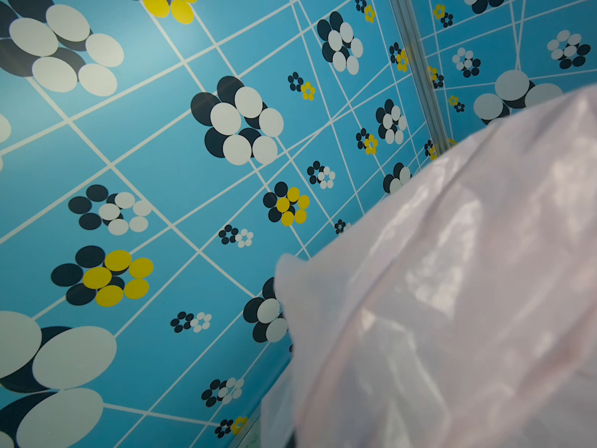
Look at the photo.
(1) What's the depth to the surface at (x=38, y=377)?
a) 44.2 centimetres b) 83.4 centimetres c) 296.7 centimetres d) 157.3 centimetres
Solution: a
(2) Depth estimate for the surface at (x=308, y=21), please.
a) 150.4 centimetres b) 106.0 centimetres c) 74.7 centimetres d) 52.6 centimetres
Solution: d
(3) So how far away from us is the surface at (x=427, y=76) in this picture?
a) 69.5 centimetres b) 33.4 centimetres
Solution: a
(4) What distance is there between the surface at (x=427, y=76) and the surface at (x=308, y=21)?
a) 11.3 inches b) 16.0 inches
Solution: b
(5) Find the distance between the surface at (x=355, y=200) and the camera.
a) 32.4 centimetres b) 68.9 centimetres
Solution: b
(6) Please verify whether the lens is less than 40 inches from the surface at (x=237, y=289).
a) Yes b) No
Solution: a
